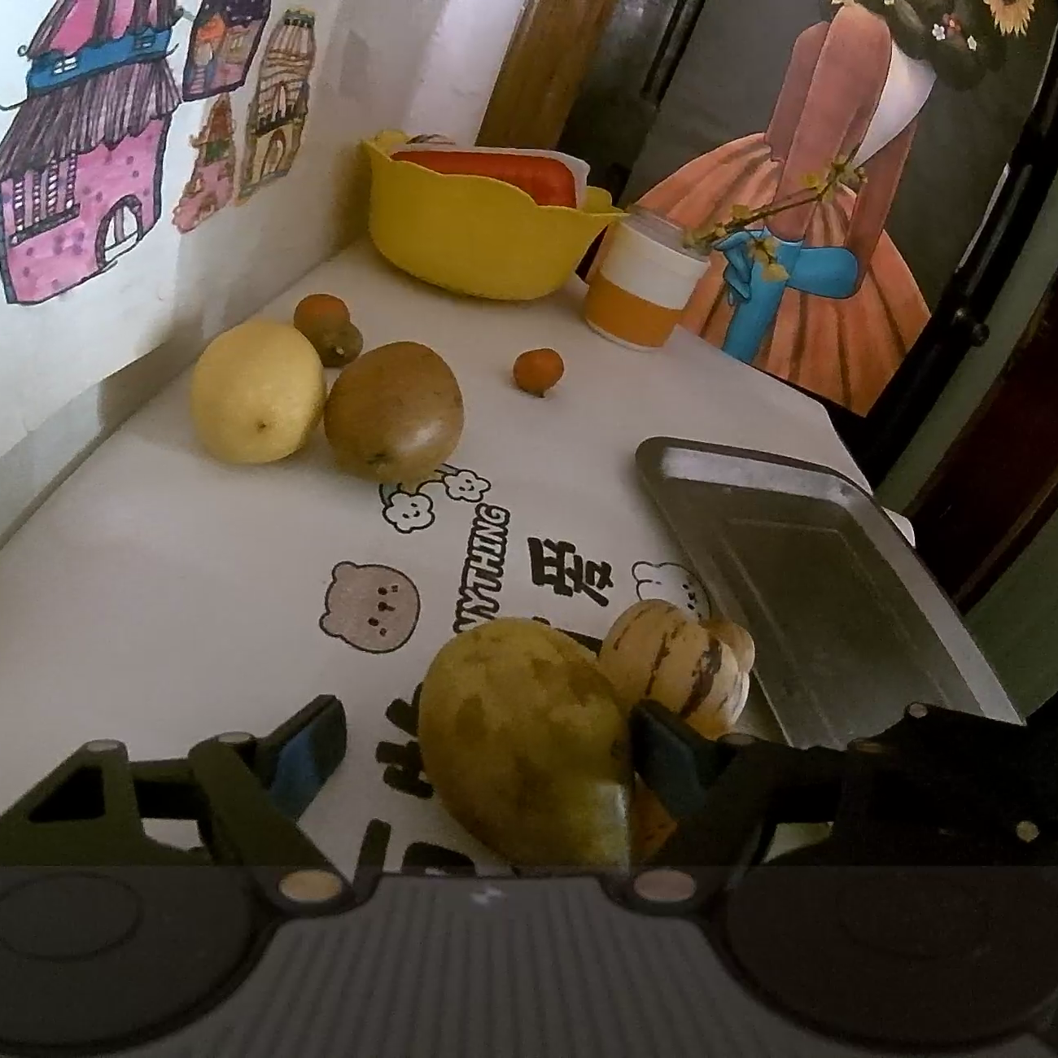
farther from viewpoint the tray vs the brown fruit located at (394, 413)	the tray
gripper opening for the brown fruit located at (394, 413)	0.053 meters
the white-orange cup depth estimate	0.420 meters
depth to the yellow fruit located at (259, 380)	0.198 meters
